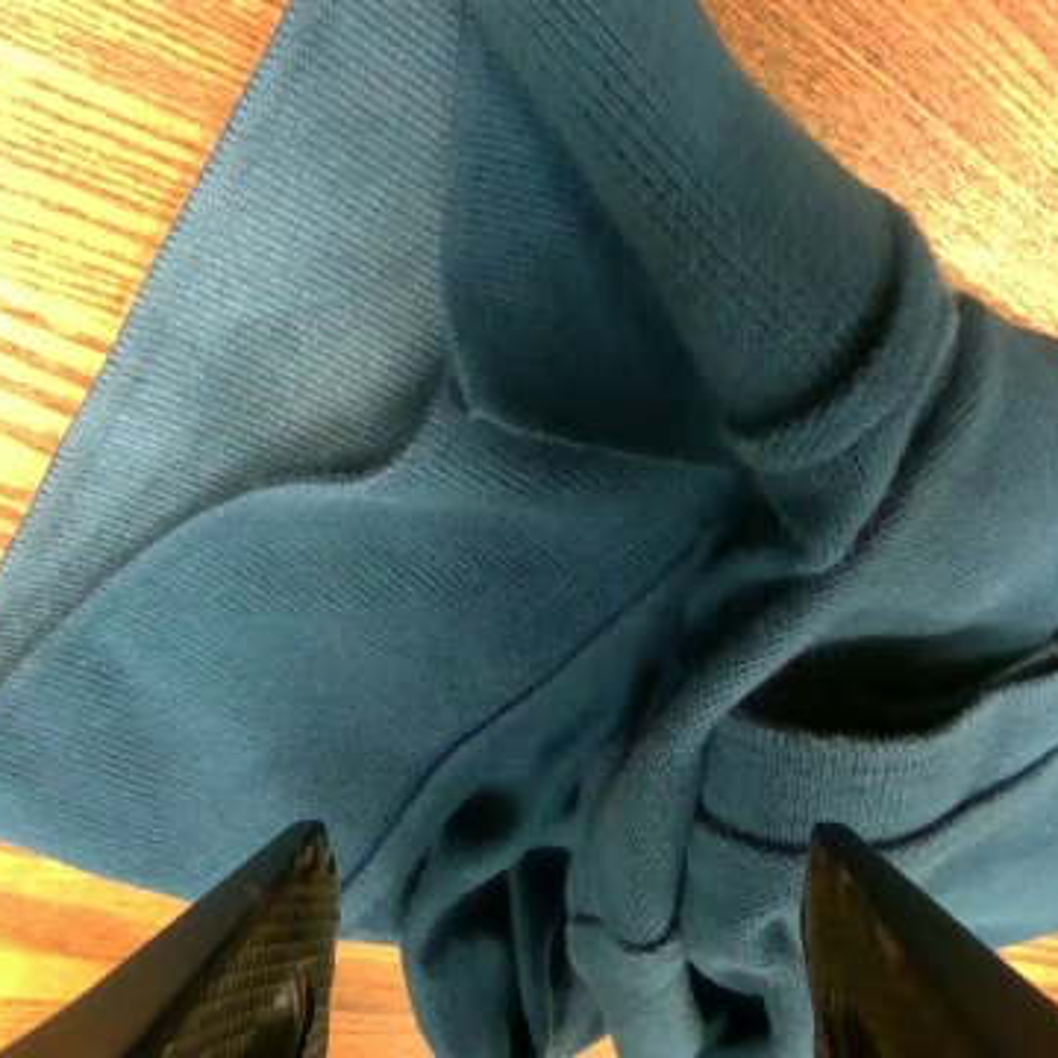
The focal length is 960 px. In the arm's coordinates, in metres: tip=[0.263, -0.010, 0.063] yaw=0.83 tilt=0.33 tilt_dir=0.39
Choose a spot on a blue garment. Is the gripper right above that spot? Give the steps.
Blue garment: pixel (592, 548)
Going straight down, the gripper lands at: (440, 500)
Error right in the picture ~ 0.025 m
Error up in the picture ~ -0.012 m
Picture right, in the arm's axes = (cos(yaw), sin(yaw)) = (cos(0.83), sin(0.83)) = (0.675, 0.738)
Picture up, in the arm's axes = (-sin(yaw), cos(yaw)) = (-0.738, 0.675)
Move = error right * picture right + error up * picture up = 0.025 * (0.675, 0.738) + (-0.012) * (-0.738, 0.675) = (0.026, 0.010) m
Target = tip + move = (0.263, -0.010) + (0.026, 0.010) = (0.289, 0.000) m
Distance to move = sqrt(0.026**2 + 0.010**2) = 0.028 m
Lined up (within 0.02 m)? 0.028 >= 0.02, so no
